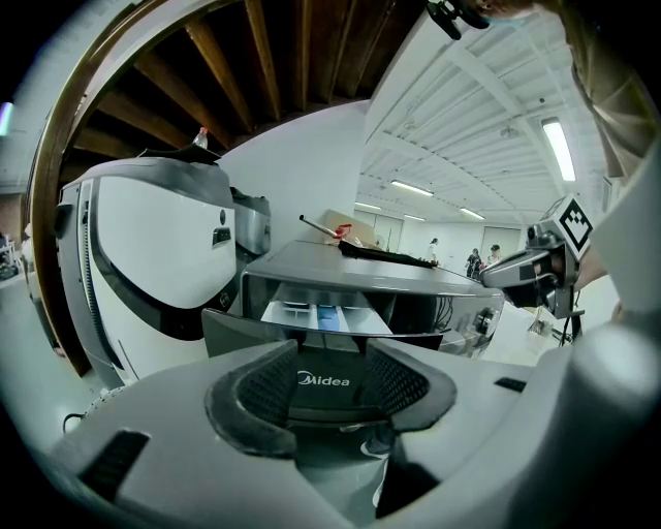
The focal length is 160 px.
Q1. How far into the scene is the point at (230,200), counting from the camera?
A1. 54 centimetres

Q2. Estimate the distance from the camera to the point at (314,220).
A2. 154 centimetres

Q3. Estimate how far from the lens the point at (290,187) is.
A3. 139 centimetres

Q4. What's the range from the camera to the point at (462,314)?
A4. 23 centimetres

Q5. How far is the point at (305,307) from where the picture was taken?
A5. 21 centimetres

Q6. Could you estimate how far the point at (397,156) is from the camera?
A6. 237 centimetres

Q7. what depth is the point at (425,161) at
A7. 229 centimetres

